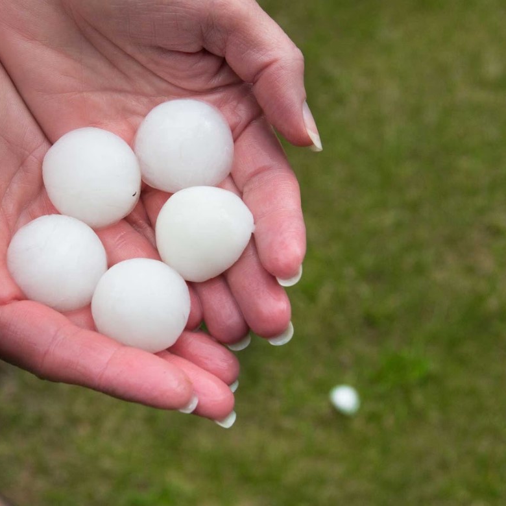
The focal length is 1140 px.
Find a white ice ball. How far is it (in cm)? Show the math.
Pixel: (92, 176)
Edges: (56, 143), (131, 211)
Size in the image = √((131 - 56)² + (211 - 143)²) = 101 px
Real size ≈ 3.3 cm
Depth = focal length · real size / size in the image = 1140 · 3.3 / 101 = 37.2 cm
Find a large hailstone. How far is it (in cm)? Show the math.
Pixel: (141, 304)
Edges: (95, 292), (189, 316)
Size in the image = √((189 - 95)² + (316 - 292)²) = 97 px
Real size ≈ 3.0 cm
Depth = focal length · real size / size in the image = 1140 · 3.0 / 97 = 35.3 cm
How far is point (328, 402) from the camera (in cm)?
49.0
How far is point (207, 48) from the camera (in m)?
0.378
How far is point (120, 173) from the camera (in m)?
0.374
